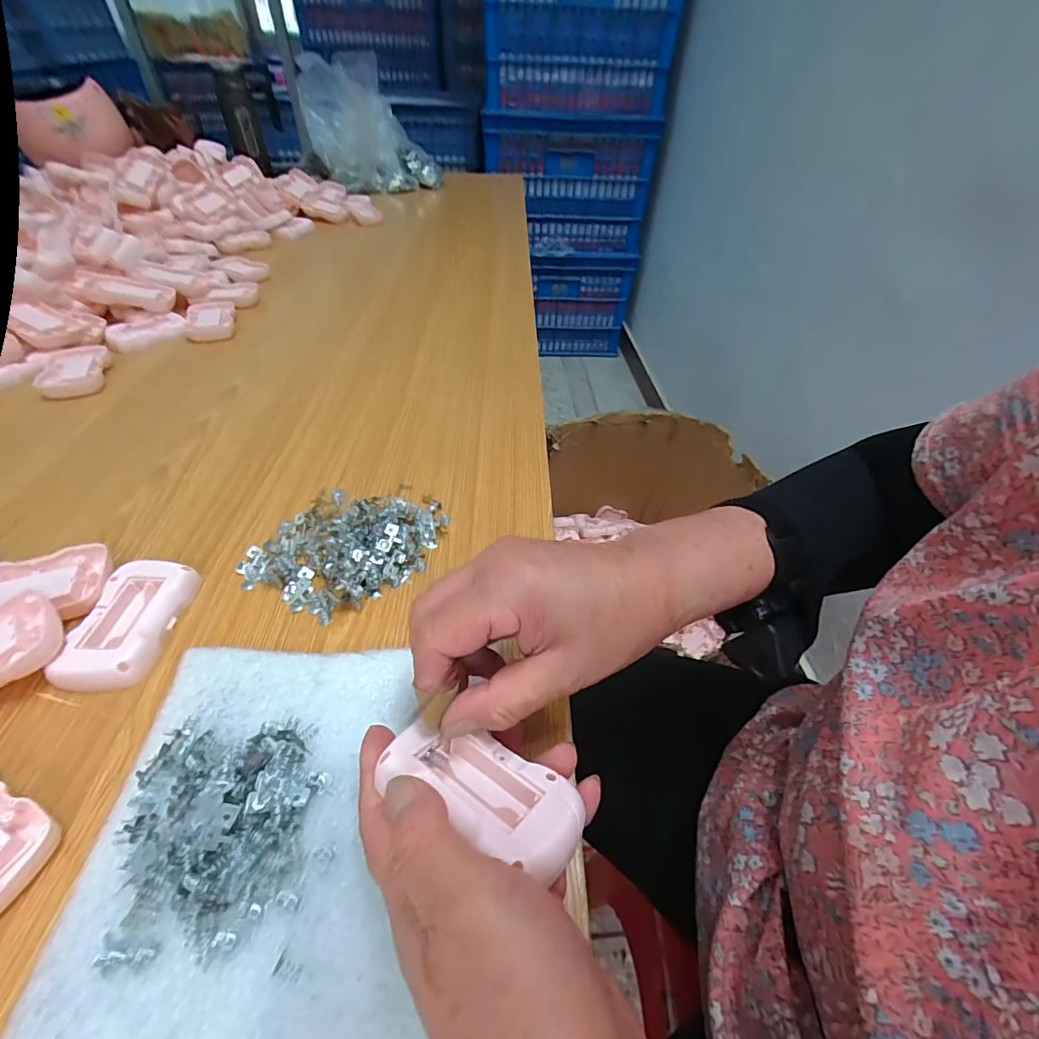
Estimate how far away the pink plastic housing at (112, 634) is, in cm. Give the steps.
Edge pixels: (173, 562), (79, 691)
Actual size ≈ 10.1 cm
Size in pixels = √((173 - 79)² + (691 - 562)²) = 160 px
Focal length ≈ 480 px
Distance = focal length · actual size / size in pixels = 480 · 10.1 / 160 = 30.3 cm
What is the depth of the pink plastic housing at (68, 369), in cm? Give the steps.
Edge pixels: (33, 379), (108, 367)
Actual size ≈ 8.3 cm
Size in pixels = √((108 - 33)² + (379 - 367)²) = 76 px
Distance = focal length · actual size / size in pixels = 480 · 8.3 / 76 = 52.4 cm
